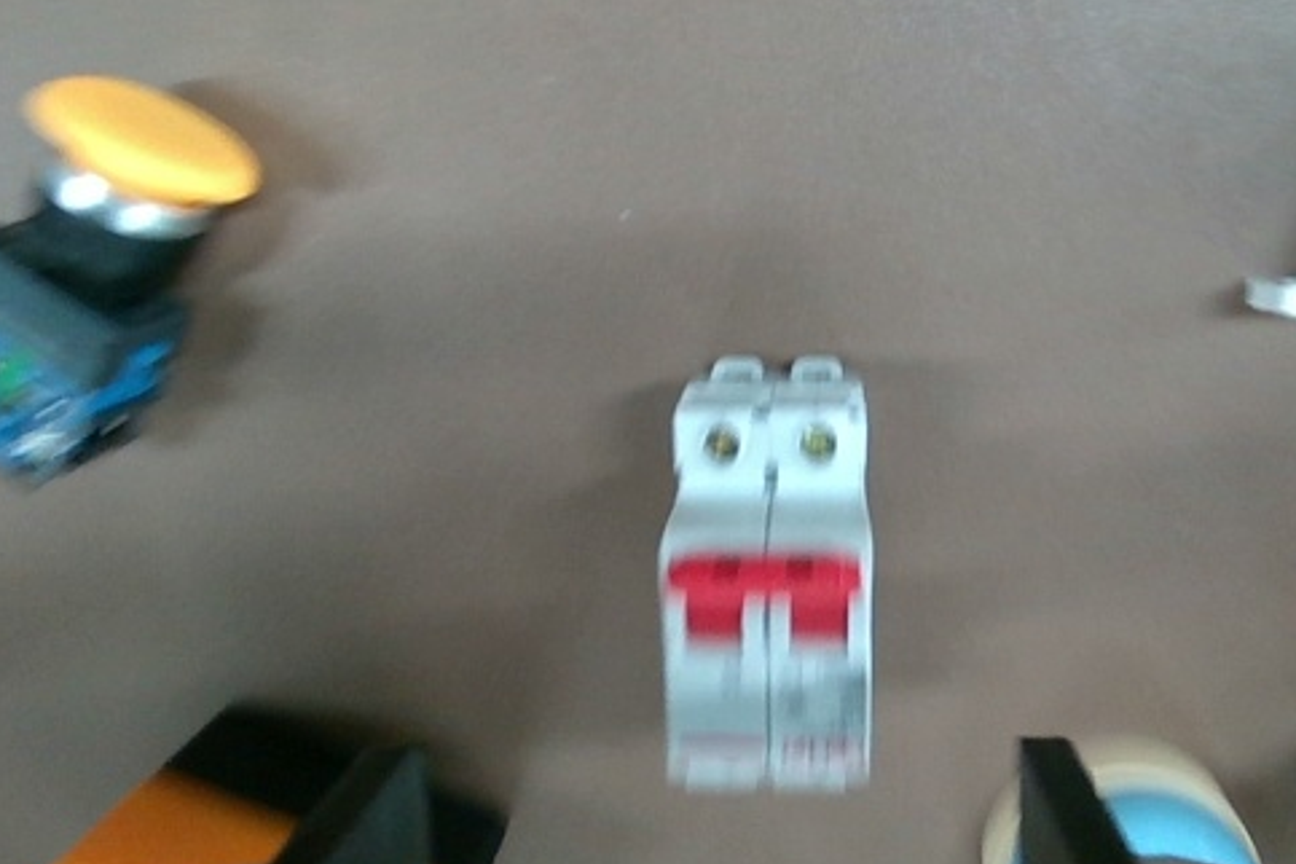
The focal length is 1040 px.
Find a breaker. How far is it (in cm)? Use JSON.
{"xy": [768, 535], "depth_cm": 17.6}
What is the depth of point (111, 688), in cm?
25.1
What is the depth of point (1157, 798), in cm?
23.4
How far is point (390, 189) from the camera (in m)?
0.22
